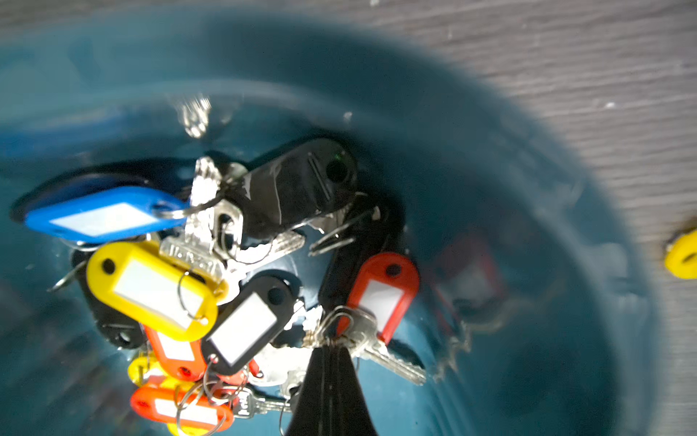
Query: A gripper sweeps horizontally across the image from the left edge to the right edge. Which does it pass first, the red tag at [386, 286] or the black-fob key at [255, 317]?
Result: The black-fob key
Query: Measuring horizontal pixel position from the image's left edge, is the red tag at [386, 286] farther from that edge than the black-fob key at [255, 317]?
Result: Yes
